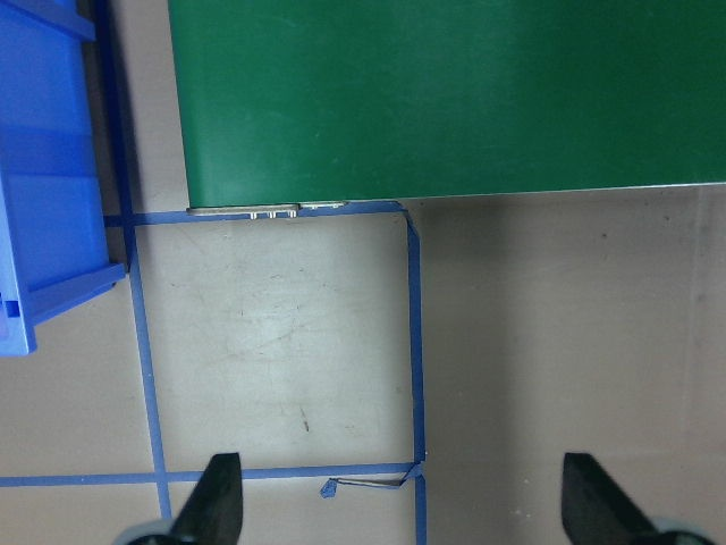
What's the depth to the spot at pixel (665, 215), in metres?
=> Roughly 0.44 m
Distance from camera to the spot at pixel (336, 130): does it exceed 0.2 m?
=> Yes
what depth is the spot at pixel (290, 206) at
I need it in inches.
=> Roughly 15 in
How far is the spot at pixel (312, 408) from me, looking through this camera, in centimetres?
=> Roughly 47 cm
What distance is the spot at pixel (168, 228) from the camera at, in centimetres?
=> Roughly 44 cm
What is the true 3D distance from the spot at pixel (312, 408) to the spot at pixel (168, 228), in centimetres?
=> Roughly 20 cm
